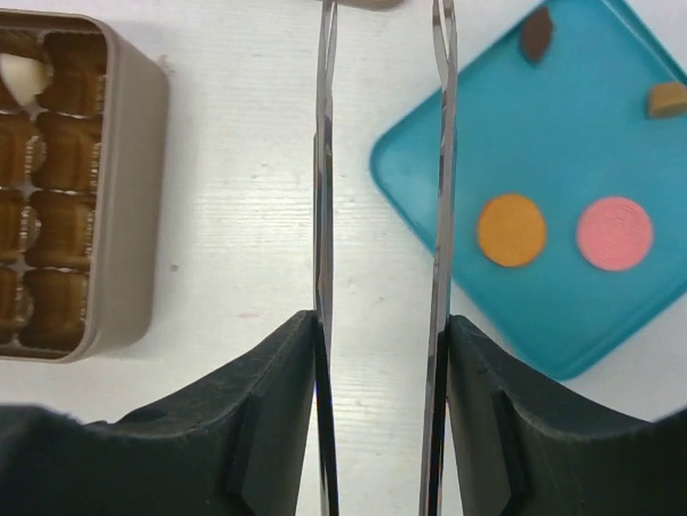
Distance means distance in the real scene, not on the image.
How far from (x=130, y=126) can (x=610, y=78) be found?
283mm

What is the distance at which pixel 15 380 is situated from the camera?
1.095 ft

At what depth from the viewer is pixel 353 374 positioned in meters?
0.31

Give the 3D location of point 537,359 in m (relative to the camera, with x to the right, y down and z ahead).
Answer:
(0.118, 0.062, 0.292)

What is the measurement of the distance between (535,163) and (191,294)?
0.749 ft

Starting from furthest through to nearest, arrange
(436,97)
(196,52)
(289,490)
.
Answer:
(196,52) → (436,97) → (289,490)

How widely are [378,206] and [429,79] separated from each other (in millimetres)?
85

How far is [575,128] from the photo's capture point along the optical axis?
291 mm

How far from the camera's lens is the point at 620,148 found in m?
0.29

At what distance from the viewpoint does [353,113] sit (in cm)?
31.0

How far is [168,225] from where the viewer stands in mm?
323

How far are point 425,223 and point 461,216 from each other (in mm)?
22

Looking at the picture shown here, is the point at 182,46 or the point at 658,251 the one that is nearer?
the point at 658,251

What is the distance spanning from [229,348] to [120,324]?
0.06 m

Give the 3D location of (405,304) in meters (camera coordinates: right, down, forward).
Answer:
(0.039, 0.029, 0.304)

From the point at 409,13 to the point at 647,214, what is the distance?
0.19 meters

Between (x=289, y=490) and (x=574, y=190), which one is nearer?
(x=289, y=490)

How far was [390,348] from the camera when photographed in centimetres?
30.5

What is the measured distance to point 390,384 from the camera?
304mm

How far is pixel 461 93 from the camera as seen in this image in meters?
0.30

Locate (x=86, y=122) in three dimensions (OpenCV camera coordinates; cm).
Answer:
(-14.7, -7.8, 29.9)

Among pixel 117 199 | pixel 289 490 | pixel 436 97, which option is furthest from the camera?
pixel 436 97

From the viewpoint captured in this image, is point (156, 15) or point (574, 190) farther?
point (156, 15)
